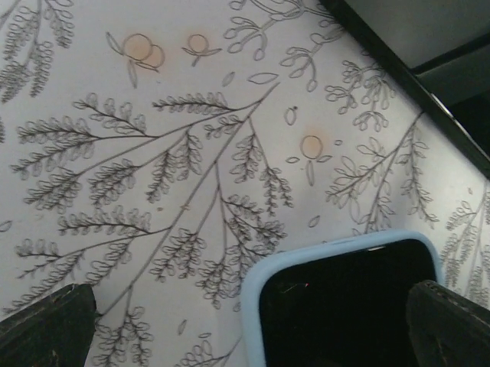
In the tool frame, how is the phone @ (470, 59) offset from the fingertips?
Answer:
right 3.8 inches, up 2.4 inches and forward 3.2 inches
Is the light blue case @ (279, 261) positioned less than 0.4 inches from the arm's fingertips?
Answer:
no
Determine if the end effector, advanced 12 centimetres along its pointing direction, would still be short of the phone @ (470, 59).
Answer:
no
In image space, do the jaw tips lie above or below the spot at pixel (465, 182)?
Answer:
below
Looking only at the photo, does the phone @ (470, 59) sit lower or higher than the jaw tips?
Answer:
higher
